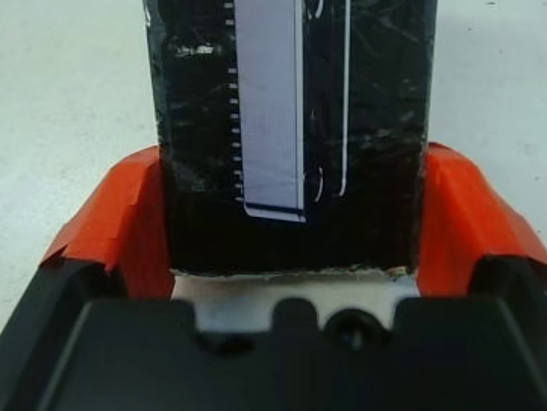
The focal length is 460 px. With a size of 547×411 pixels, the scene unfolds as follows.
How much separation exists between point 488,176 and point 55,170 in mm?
127

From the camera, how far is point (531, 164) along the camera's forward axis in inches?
5.52

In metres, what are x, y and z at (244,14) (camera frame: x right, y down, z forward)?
(-0.006, -0.038, 0.091)

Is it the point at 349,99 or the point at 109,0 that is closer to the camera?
the point at 349,99

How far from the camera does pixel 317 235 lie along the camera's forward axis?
0.345 feet

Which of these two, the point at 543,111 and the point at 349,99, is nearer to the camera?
the point at 349,99

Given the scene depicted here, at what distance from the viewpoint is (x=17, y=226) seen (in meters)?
0.121

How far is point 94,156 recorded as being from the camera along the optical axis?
0.437ft

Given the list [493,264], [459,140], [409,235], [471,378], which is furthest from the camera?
[459,140]

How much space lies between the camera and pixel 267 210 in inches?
4.07

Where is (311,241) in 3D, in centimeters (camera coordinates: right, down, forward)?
(0.9, 0.8, 10.6)

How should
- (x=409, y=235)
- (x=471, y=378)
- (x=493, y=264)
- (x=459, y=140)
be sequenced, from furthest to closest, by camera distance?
(x=459, y=140) > (x=409, y=235) > (x=493, y=264) > (x=471, y=378)

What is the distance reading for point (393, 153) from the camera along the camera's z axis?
100 millimetres

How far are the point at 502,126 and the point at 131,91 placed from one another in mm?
121

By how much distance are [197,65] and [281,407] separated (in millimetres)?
70

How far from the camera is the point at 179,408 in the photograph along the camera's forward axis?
0.159 ft

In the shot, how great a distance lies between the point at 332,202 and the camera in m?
0.103

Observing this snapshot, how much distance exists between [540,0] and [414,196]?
14.1cm

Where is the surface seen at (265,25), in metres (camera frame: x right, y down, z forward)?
(-0.002, -0.036, 0.091)

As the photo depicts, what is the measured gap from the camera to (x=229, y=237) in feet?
0.347

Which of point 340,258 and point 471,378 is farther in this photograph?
point 340,258

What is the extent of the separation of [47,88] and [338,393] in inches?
5.35
